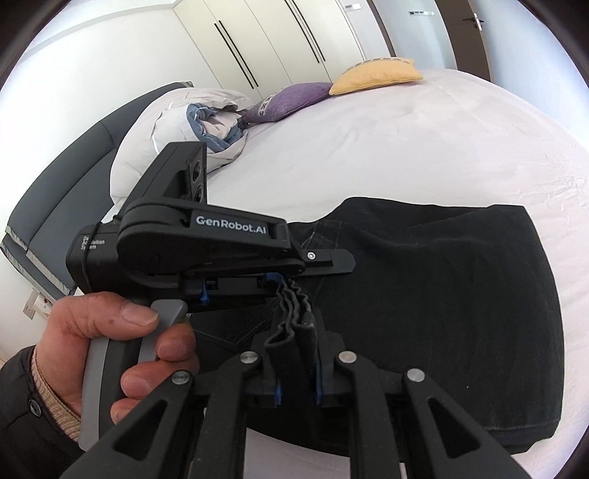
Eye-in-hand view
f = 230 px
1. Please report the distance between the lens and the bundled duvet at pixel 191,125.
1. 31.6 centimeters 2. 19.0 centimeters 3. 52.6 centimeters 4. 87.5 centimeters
3.
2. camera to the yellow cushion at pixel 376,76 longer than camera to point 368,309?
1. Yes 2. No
1.
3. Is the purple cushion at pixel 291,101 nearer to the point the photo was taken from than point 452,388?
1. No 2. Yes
1.
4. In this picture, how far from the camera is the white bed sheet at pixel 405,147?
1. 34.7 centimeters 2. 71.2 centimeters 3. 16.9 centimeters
1.
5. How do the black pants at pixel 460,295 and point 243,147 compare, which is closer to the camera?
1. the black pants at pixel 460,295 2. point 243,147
1.
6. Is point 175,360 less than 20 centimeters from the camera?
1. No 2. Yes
2.
